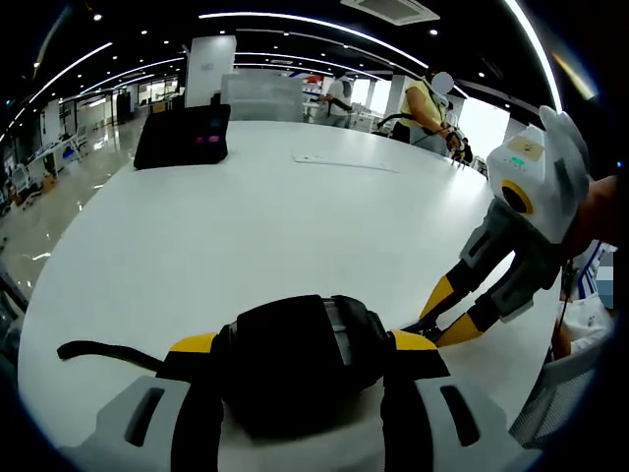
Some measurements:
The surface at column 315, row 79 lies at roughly 4906 mm from the camera.
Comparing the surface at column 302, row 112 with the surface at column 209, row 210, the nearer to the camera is the surface at column 209, row 210.
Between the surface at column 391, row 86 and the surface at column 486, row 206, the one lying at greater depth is the surface at column 391, row 86.
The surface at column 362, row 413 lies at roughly 108 mm from the camera.
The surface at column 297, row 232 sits 260 mm from the camera.
